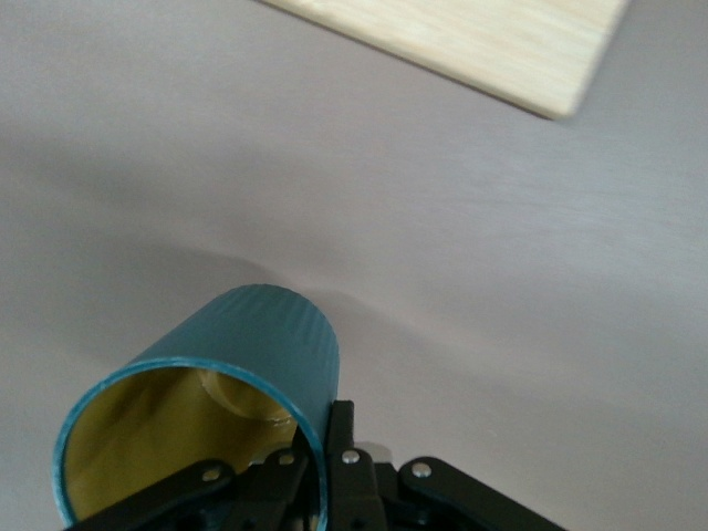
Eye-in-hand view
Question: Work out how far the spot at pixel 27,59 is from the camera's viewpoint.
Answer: Along the camera's viewing axis, the spot at pixel 27,59 is 23 centimetres out.

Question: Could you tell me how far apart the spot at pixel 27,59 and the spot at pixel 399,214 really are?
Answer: The spot at pixel 399,214 lies at a distance from the spot at pixel 27,59 of about 22 centimetres.

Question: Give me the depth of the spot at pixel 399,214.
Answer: Relative to the camera, the spot at pixel 399,214 sits at a depth of 25 centimetres.

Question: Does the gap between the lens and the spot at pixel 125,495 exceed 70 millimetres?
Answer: Yes

